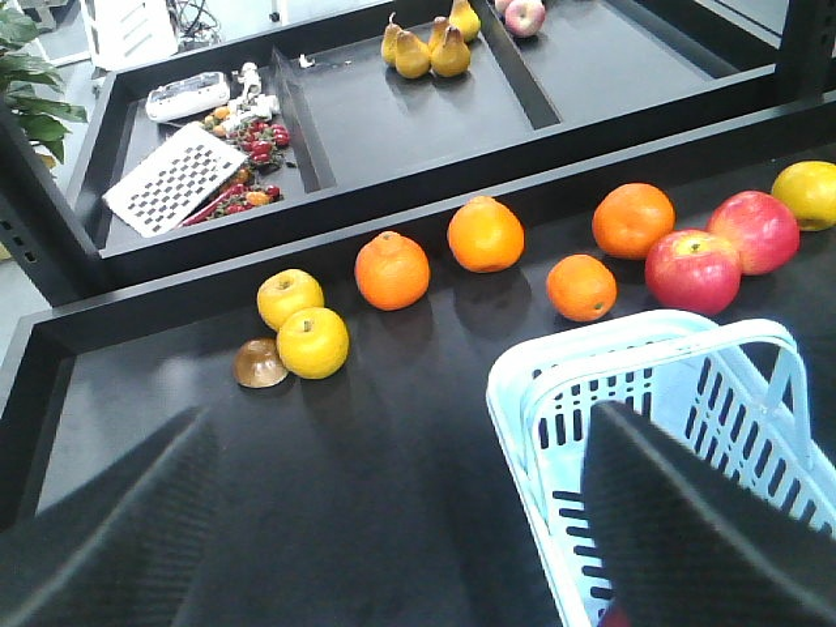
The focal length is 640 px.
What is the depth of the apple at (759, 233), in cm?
66.3
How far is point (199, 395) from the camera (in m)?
0.753
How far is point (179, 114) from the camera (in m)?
1.260
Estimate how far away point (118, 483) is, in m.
0.091
